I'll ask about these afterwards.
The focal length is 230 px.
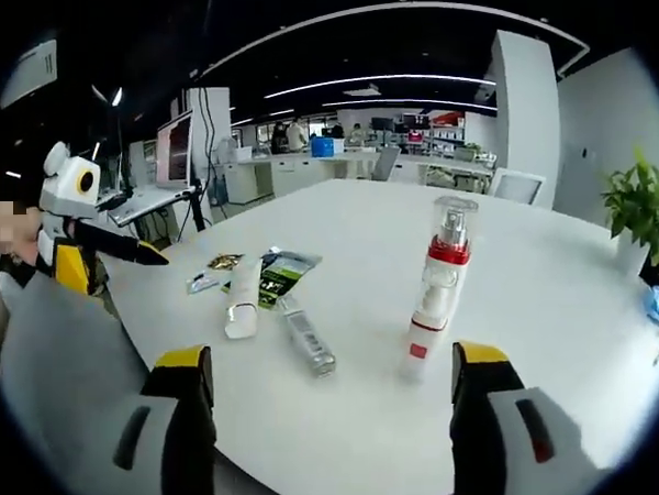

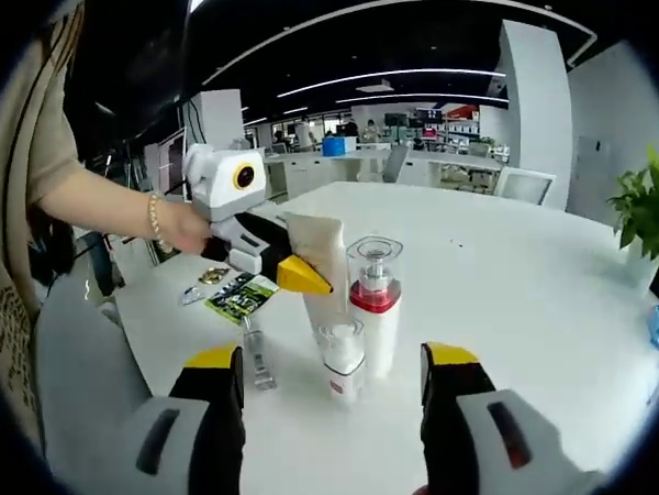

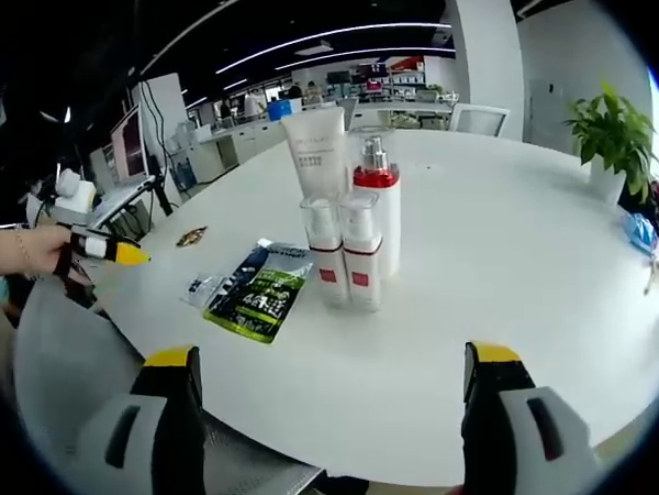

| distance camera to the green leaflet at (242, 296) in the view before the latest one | 39.9 cm |
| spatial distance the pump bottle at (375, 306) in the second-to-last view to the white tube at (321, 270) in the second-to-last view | 5.5 cm |
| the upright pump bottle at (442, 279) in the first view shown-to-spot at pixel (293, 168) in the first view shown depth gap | 274.4 cm |
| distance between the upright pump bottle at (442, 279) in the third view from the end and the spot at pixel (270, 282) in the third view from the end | 28.4 cm |
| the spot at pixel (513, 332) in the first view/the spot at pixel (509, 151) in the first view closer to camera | the spot at pixel (513, 332) in the first view |
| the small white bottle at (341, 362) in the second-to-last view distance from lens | 16.3 cm |
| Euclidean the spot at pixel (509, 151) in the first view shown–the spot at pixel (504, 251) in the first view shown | 231.4 cm |
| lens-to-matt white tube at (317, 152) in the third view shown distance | 19.6 cm |
